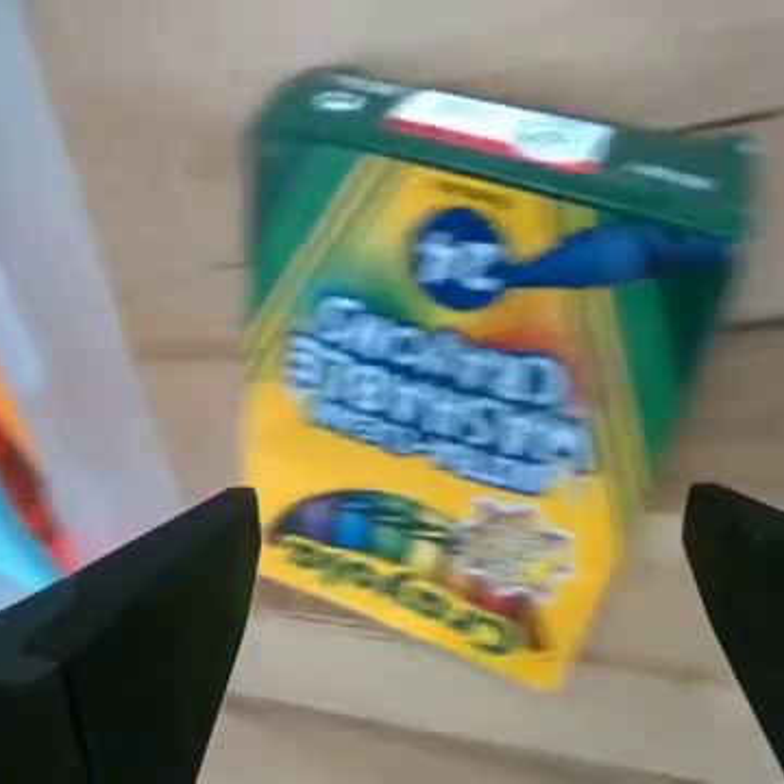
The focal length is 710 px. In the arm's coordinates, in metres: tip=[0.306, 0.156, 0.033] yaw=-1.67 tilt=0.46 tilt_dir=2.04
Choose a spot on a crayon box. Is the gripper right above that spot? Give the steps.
Crayon box: pixel (491, 358)
Spot straight below the gripper: (501, 475)
Error right in the picture ≈ -0.004 m
Error up in the picture ≈ 0.021 m
Picture right, in the arm's axes = (cos(yaw), sin(yaw)) = (cos(-1.67), sin(-1.67)) = (-0.099, -0.995)
Picture up, in the arm's axes = (-sin(yaw), cos(yaw)) = (0.995, -0.099)
Move = error right * picture right + error up * picture up = -0.004 * (-0.099, -0.995) + 0.021 * (0.995, -0.099) = (0.021, 0.002) m
New position = tip + move = (0.306, 0.156) + (0.021, 0.002) = (0.327, 0.158) m
Length of the move = sqrt(0.021^2 + 0.002^2) = 0.021 m
Lined up (within 0.02 m)? 0.021 >= 0.02, so no
